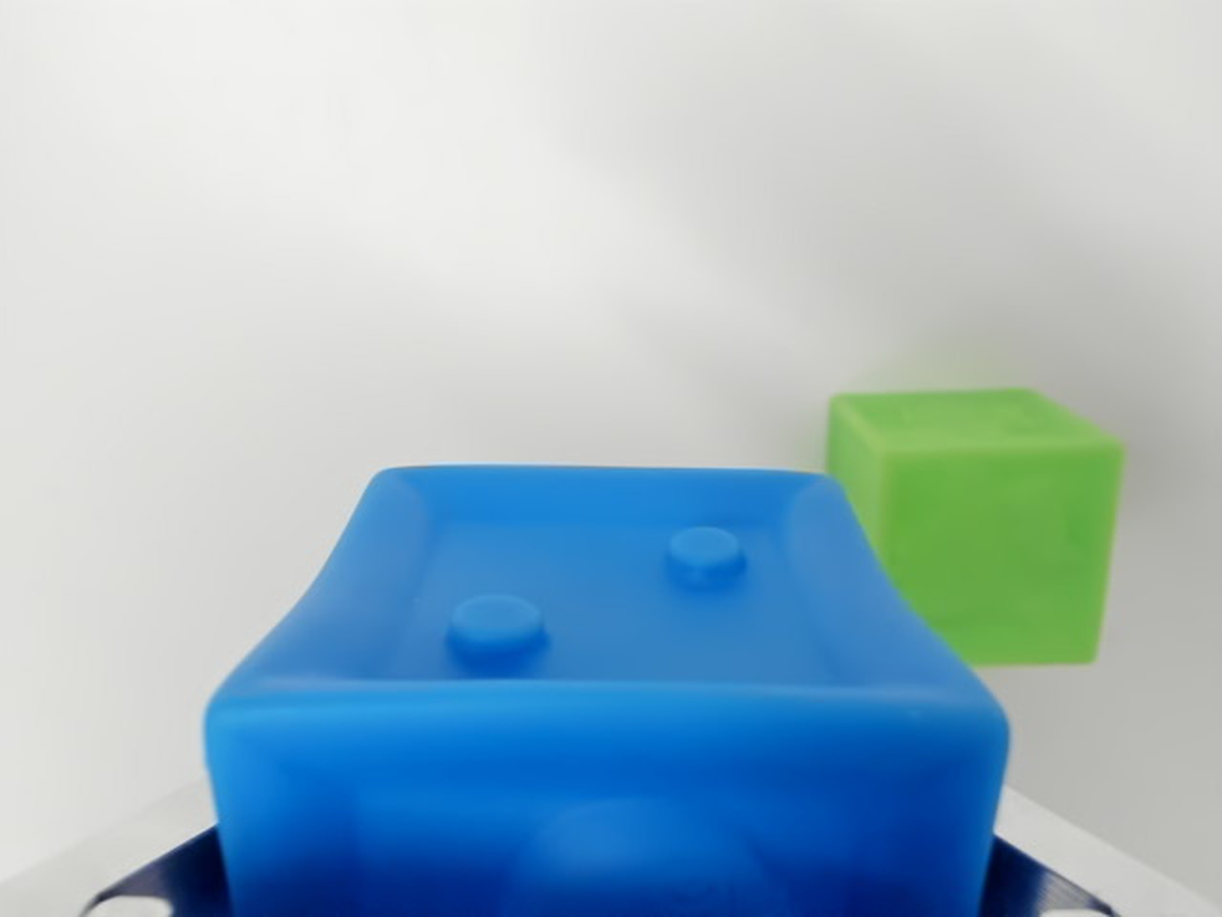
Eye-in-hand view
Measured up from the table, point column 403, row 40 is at 0 millimeters.
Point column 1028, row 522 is 51 millimeters above the table.
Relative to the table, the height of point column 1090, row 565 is 52 millimeters.
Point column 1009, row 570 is 51 millimeters above the table.
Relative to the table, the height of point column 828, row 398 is 0 millimeters.
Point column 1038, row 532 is 52 millimeters above the table.
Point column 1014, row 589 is 51 millimeters above the table.
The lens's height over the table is 256 millimeters.
